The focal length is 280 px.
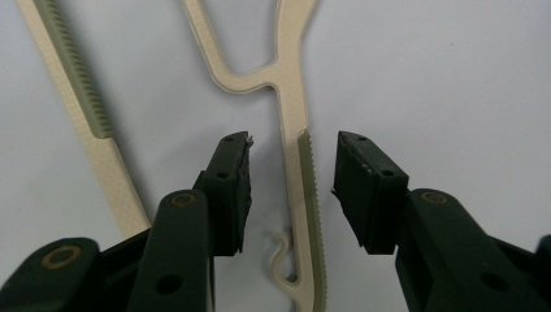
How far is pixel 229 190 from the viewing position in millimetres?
69

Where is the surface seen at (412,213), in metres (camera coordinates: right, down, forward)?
(0.033, 0.014, 0.068)

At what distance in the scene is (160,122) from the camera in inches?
4.51

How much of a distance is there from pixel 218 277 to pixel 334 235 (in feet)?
0.18

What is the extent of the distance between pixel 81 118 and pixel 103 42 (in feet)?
0.10

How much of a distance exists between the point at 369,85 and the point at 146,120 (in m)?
0.10

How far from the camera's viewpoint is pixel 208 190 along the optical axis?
6.9 cm

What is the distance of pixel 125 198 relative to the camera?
0.12 m

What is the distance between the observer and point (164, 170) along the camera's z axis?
0.380 ft

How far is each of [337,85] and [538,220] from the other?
0.388ft

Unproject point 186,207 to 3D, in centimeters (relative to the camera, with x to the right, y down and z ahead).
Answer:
(-2.0, 1.2, 6.5)

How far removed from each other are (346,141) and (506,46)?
0.10m

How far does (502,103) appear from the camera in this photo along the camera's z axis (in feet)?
0.42

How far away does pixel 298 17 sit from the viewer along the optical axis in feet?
0.37

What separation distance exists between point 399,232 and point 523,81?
11.2 centimetres

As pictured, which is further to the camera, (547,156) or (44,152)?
(547,156)

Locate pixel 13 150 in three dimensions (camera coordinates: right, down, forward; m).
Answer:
(-0.103, -0.002, 0.110)

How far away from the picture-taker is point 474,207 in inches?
5.14

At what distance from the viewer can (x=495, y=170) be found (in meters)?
0.13
